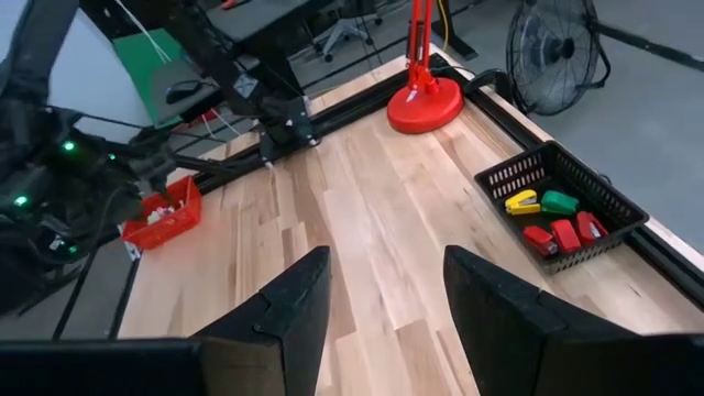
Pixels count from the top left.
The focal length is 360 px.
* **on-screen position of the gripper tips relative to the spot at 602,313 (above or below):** above
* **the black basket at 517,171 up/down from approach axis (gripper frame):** down by 8 centimetres
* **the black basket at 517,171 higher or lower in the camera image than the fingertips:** higher
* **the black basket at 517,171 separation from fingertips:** 41 centimetres
